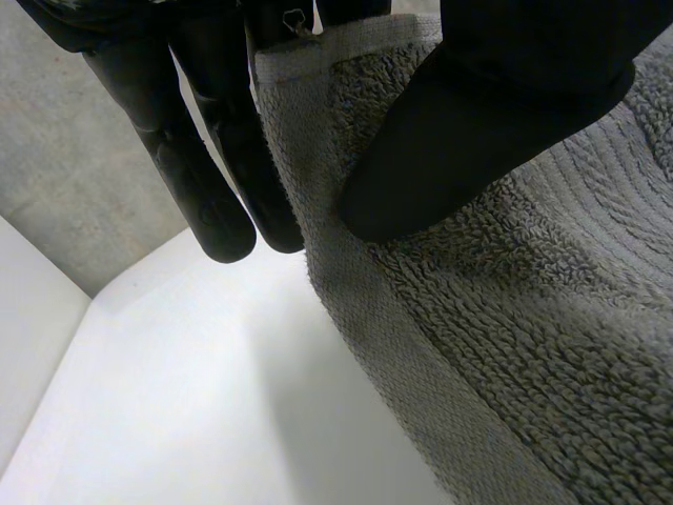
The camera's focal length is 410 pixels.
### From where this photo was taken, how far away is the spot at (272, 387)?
Approximately 0.222 m

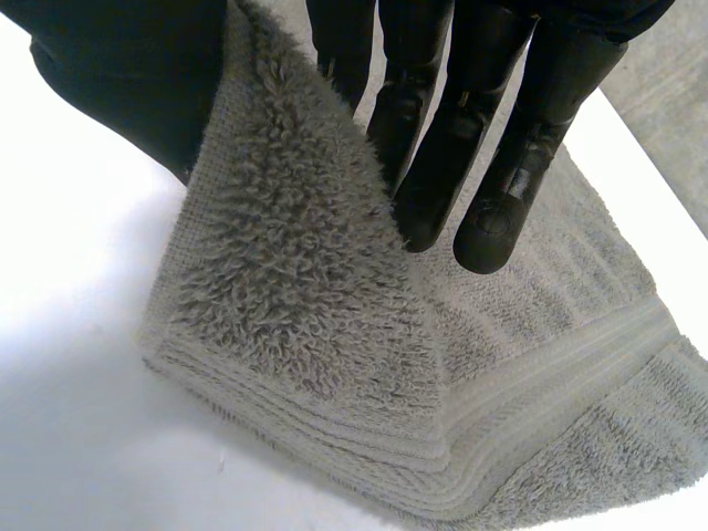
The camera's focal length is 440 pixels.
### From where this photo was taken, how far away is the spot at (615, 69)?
Approximately 0.605 m

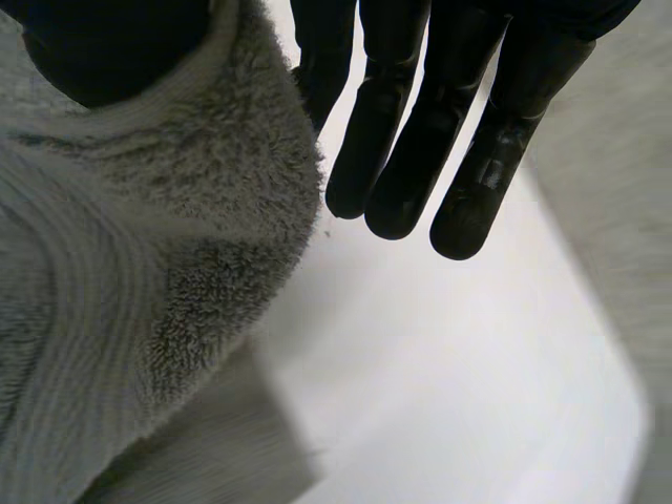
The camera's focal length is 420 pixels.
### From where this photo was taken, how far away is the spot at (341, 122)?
Approximately 0.388 m

